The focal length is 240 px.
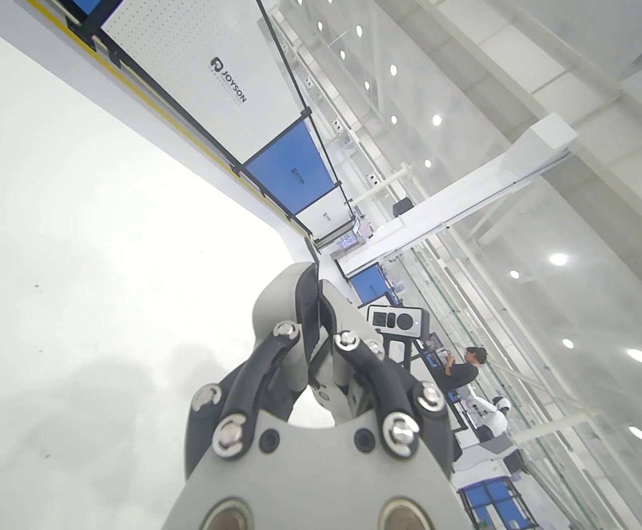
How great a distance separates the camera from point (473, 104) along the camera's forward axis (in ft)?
10.633

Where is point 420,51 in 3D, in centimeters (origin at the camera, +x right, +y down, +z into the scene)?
(163.5, -358.7, 347.4)

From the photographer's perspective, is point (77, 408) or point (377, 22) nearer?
point (77, 408)

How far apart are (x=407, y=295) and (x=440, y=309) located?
2.651 ft

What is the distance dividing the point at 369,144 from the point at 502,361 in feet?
18.828

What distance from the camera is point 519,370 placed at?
187.71 inches

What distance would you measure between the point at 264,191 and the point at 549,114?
11.021 ft

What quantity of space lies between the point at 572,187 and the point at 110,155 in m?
4.283

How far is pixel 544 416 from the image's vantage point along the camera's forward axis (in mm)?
4323

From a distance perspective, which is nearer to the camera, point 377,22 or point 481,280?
point 377,22

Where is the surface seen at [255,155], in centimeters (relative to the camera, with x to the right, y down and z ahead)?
(-58.5, -120.3, 218.3)

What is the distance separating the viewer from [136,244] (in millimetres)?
255

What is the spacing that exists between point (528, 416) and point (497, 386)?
28.78 inches

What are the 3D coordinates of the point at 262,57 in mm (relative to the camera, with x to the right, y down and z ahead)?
(-366, -1514, 1523)

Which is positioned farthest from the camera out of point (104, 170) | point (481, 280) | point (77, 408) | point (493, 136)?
point (481, 280)

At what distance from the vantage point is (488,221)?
4.212 m

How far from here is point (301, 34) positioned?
522.5 centimetres

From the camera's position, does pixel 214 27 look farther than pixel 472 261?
No

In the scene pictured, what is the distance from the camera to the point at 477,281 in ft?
16.143

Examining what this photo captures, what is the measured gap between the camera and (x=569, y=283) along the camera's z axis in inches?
131.10

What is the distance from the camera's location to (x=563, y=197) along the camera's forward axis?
284.7cm

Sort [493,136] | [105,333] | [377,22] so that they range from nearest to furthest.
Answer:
1. [105,333]
2. [493,136]
3. [377,22]

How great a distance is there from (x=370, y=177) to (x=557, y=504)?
729.9 cm
